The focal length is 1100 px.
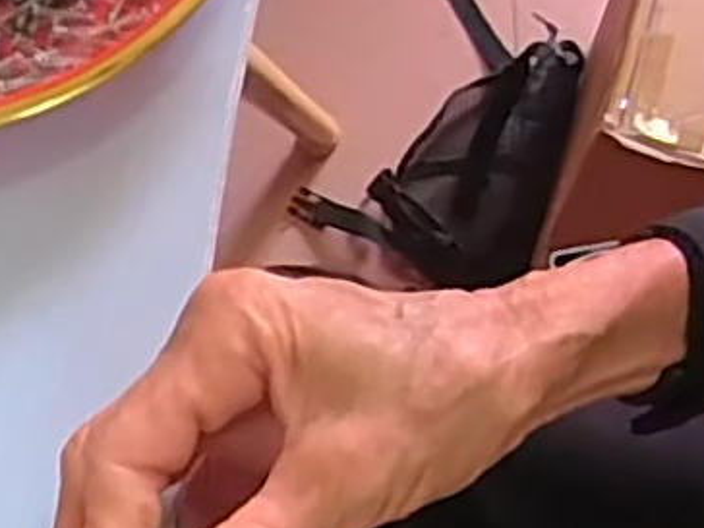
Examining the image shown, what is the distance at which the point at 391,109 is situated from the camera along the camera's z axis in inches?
44.35

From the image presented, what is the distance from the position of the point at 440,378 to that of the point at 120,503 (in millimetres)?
78

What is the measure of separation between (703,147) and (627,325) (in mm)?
399

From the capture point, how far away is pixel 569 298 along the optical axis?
0.281m

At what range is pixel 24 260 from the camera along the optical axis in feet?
1.104

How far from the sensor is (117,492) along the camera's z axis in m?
0.252

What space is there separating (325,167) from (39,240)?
2.598ft

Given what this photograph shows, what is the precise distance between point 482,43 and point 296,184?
248 mm

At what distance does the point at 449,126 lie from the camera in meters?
1.120

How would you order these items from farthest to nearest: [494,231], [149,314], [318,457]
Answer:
1. [494,231]
2. [149,314]
3. [318,457]

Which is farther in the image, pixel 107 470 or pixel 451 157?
pixel 451 157

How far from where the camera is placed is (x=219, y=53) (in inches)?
13.97

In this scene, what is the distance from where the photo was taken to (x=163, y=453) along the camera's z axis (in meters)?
0.256

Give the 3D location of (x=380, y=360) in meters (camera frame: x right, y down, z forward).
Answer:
(0.007, 0.022, 0.254)

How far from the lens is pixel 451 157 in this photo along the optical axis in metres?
1.107

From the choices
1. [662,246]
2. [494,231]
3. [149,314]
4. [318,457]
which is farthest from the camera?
[494,231]

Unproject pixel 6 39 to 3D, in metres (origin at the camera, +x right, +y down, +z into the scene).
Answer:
(-0.108, -0.070, 0.349)

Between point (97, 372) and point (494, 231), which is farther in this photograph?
point (494, 231)

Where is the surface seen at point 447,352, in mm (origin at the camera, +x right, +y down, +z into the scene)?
(22, 21, 257)

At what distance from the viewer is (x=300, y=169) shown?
109.1 centimetres

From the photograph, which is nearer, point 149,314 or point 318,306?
point 318,306

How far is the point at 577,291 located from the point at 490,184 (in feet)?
2.711

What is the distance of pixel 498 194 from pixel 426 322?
0.852 metres
